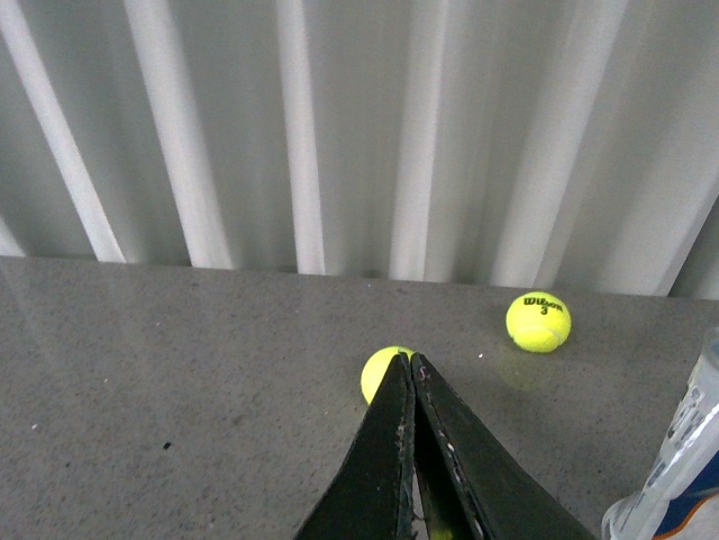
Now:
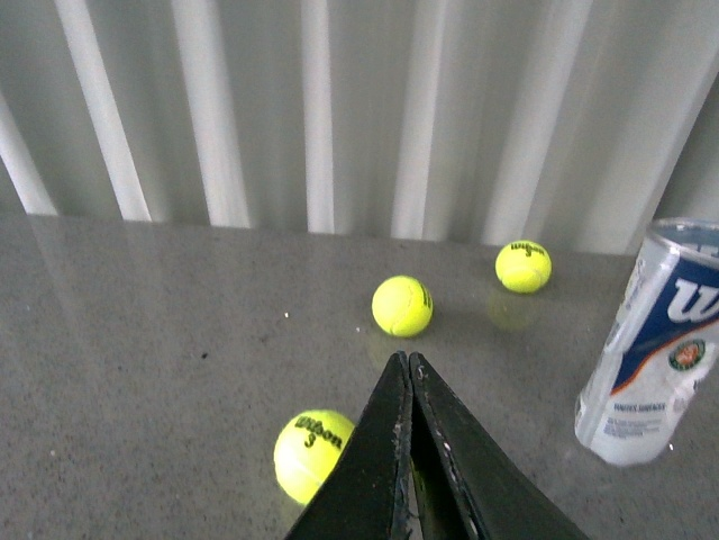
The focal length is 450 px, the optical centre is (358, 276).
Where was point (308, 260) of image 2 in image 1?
[295, 311]
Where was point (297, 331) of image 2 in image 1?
[276, 409]
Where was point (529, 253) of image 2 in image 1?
[545, 310]
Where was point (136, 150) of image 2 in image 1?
[103, 190]
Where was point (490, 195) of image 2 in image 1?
[500, 233]
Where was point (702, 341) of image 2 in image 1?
out of view
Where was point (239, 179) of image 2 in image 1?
[218, 219]
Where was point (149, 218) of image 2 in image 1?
[124, 260]
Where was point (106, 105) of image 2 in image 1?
[65, 143]
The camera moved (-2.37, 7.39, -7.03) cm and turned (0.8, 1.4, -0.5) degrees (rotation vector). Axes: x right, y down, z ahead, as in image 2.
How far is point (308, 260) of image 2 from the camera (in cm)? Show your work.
Same point in image 1: (295, 311)
Lens distortion: small
Corrected for the turn = (295, 311) rotated by (-0.8, -1.4, 0.5) degrees = (283, 317)
Disparity in y = 317 - 260 = 57 px
Pixels from centre = 317 - 276 = 41 px
Depth = (focal length * move down - pixels from centre * move ahead) / disparity = (450 * 7.39 - 41 * (-7.03)) / 57 = (3325.5 - (-288.23)) / 57 = 3613.73 / 57 = 63.4 cm
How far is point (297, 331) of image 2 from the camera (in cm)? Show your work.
Same point in image 1: (276, 409)
Lens distortion: small
Corrected for the turn = (276, 409) rotated by (-0.8, -1.4, 0.5) degrees = (263, 416)
Disparity in y = 416 - 331 = 85 px
Pixels from centre = 416 - 276 = 140 px
Depth = (focal length * move down - pixels from centre * move ahead) / disparity = (450 * 7.39 - 140 * (-7.03)) / 85 = (3325.5 - (-984.2)) / 85 = 4309.7 / 85 = 50.7 cm
